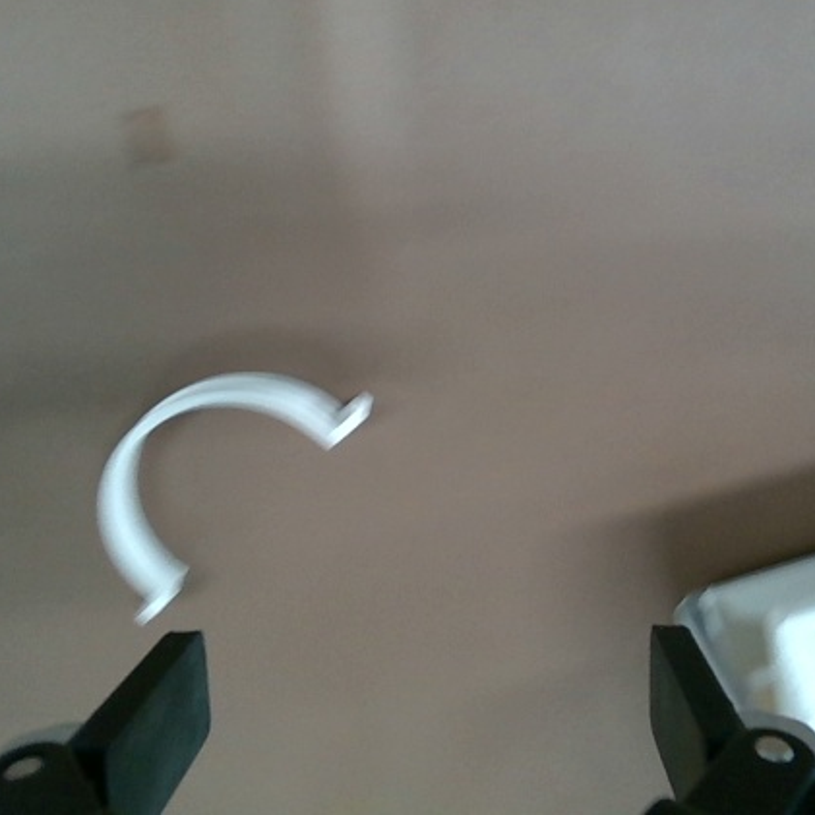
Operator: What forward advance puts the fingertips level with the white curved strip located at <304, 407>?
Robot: approximately 11.5in
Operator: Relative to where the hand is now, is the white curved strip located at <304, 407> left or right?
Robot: left
